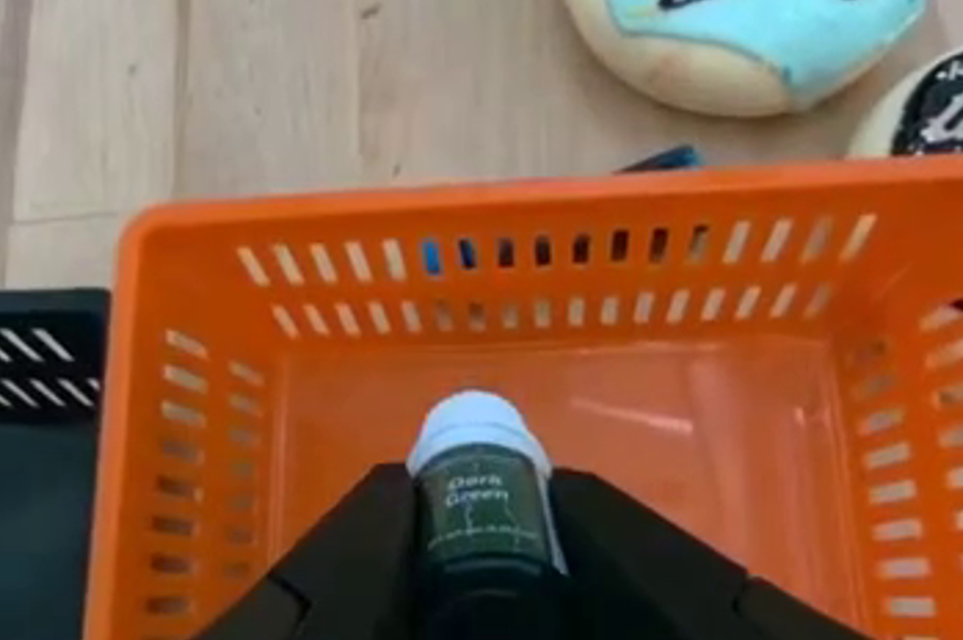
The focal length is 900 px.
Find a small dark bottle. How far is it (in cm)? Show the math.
Position in the image: (487, 533)
Opposite edges: (420, 550), (561, 546)
Span in pixels = sqrt((561 - 420)^2 + (550 - 546)^2) = 141 px
Real span: about 1.4 cm
Depth = focal length * real span / span in pixels = 900 * 1.4 / 141 = 8.9 cm
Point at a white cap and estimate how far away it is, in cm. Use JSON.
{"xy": [484, 431], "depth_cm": 10.5}
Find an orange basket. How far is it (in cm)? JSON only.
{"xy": [881, 423], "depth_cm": 17.4}
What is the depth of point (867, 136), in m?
0.181
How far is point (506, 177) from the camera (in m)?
0.215
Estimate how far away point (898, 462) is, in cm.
16.7
